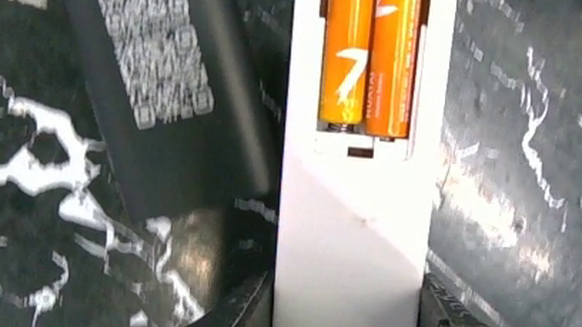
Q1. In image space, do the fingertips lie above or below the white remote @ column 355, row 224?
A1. In the 2D image, the fingertips are below the white remote @ column 355, row 224.

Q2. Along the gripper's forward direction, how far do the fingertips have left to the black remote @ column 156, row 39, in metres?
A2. Around 0.029 metres to go.

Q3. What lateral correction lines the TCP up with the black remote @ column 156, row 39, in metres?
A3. My estimate is 0.042 metres left.

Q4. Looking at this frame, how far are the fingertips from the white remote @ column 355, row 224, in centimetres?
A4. Looks like 2.7 centimetres.

